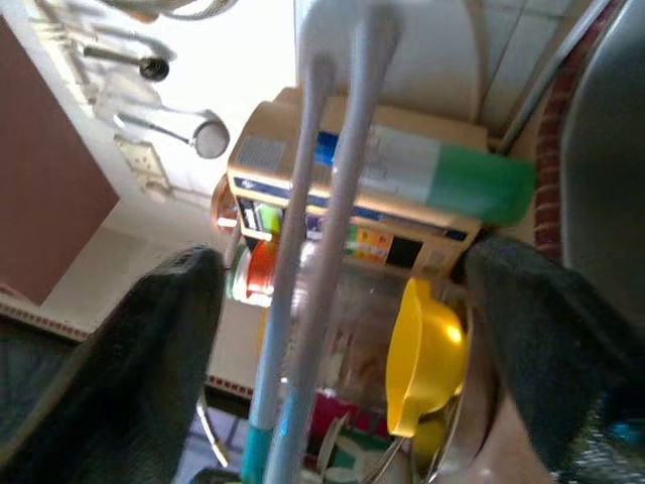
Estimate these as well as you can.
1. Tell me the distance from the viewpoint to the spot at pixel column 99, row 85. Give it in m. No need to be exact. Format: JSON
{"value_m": 0.67}
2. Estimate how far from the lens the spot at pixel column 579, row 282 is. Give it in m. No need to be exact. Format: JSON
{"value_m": 0.07}
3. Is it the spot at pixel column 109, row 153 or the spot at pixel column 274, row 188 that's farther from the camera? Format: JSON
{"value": "spot at pixel column 109, row 153"}
